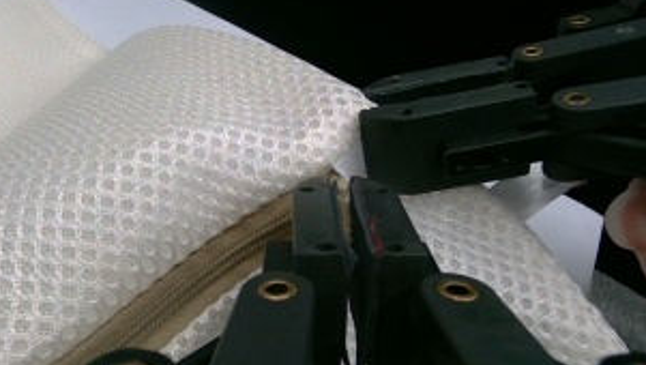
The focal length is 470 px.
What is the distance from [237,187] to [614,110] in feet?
0.268

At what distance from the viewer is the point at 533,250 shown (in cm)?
10.2

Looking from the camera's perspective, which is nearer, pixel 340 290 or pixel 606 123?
pixel 340 290

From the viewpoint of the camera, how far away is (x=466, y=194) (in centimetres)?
11.3

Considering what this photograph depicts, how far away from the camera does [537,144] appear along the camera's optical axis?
0.355ft

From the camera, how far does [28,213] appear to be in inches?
4.35

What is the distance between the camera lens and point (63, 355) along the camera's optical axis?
0.289 feet

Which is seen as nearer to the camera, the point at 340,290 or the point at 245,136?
the point at 340,290

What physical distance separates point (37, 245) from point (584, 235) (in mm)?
268

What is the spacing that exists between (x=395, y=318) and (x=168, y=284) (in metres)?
0.051

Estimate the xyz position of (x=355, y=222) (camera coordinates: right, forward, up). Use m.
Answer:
(0.006, 0.091, -0.008)

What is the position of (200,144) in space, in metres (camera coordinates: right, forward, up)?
(-0.031, 0.117, 0.010)

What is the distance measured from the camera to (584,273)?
0.248 metres

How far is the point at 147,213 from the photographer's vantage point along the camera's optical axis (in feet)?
0.361

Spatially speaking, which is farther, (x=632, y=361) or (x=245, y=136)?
(x=245, y=136)

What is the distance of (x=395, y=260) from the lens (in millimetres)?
74

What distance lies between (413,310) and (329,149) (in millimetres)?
48

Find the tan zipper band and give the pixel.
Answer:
[162,301]
